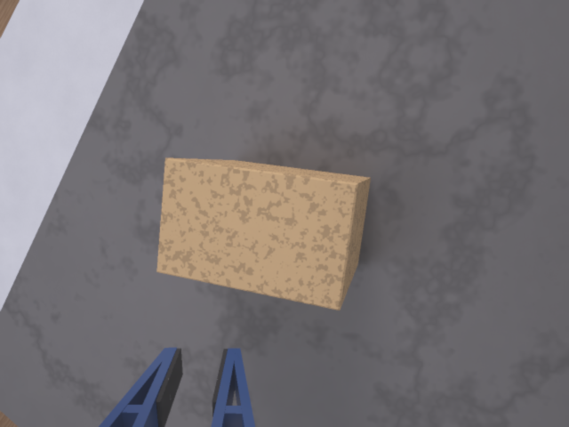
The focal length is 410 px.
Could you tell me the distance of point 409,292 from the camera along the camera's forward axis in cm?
25.6

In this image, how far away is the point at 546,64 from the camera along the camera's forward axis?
8.80 inches

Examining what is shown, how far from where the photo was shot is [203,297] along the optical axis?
29.5 centimetres

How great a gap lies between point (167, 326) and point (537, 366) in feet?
0.802

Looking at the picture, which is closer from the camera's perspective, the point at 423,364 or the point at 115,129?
the point at 423,364

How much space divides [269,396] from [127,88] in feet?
0.789

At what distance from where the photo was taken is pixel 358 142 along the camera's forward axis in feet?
0.834

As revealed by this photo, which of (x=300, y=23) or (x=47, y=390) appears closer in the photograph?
(x=300, y=23)

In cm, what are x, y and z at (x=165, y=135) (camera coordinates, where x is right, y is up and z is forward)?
(-8.3, 5.5, 28.8)

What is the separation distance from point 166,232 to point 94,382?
0.207m

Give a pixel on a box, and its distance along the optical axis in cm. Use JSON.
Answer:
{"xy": [262, 228], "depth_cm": 18.3}

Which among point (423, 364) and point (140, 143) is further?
point (140, 143)

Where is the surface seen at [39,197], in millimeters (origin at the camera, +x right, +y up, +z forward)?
(-194, 12, 325)

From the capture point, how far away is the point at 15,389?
0.353 m

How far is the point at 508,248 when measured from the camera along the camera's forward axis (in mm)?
239

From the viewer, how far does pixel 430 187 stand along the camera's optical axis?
9.69 inches

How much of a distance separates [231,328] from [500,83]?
0.230 metres

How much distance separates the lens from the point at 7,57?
1.043 feet
